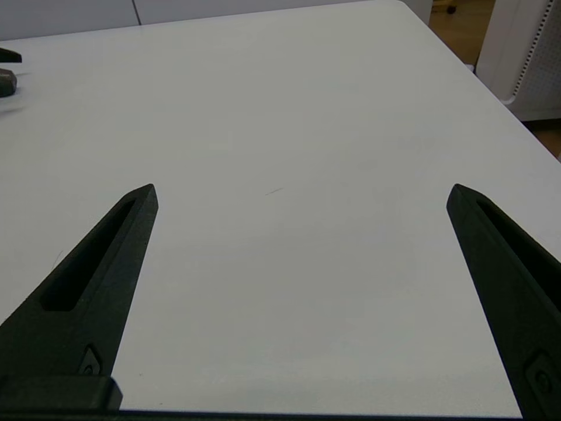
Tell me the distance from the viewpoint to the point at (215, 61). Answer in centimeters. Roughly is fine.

47cm

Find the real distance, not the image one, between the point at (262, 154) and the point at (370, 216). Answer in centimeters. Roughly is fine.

12cm

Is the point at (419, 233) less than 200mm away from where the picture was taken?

No

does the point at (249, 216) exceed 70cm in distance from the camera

No

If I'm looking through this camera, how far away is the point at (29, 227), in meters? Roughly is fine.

0.31m

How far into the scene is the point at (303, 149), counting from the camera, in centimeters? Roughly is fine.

35cm

